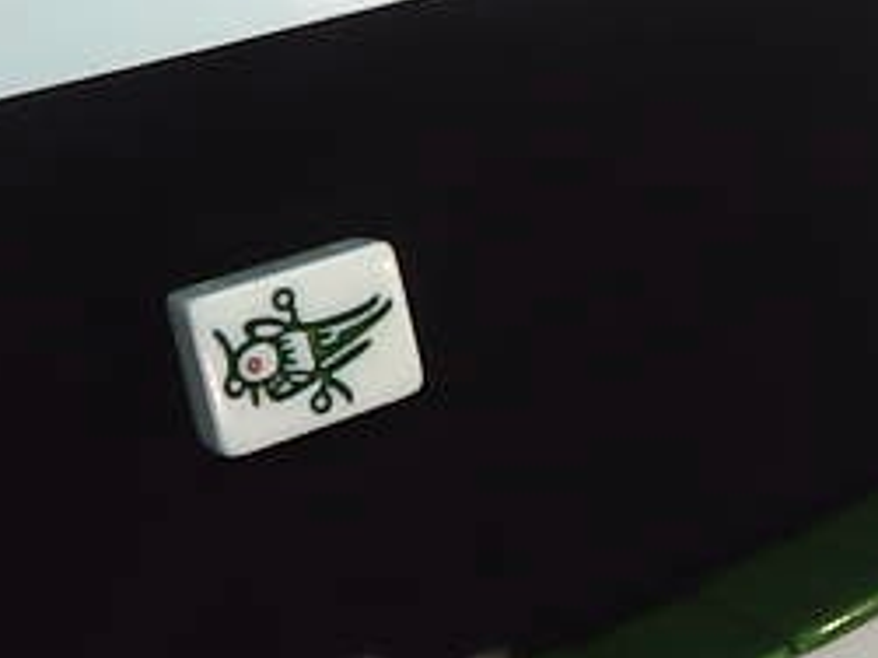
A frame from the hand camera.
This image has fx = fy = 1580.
width across the mahjong tile at (295, 344): 4.6 centimetres
point-to-point distance the mahjong tile at (295, 344)–the hand cards at (813, 631): 13.1 centimetres
the hand cards at (813, 631) distance from viewpoint: 34.7 centimetres
the mahjong tile at (295, 344) camera depth: 31.5 centimetres
